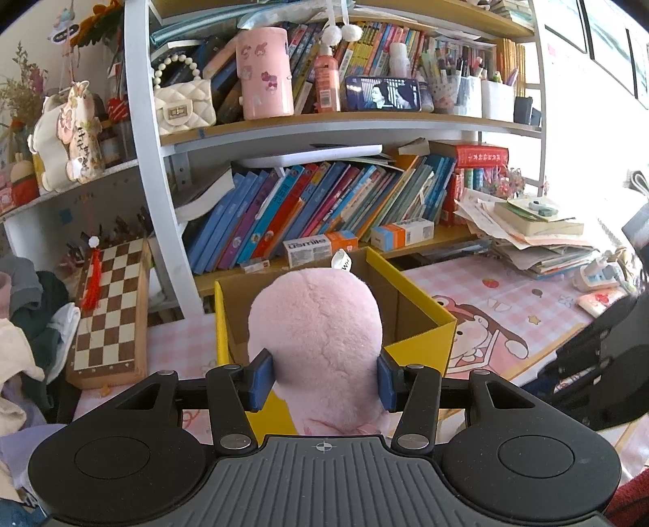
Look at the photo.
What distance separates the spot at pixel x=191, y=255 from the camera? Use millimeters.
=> I'd say 579 mm.
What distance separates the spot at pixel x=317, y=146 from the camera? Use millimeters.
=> I'd say 690 mm.
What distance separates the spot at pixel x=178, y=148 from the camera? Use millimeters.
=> I'd say 519 mm.
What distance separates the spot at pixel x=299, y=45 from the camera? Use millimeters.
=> I'd say 458 mm.
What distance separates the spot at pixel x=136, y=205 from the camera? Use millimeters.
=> I'd say 661 mm.
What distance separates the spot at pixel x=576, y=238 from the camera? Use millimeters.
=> I'd say 506 mm.
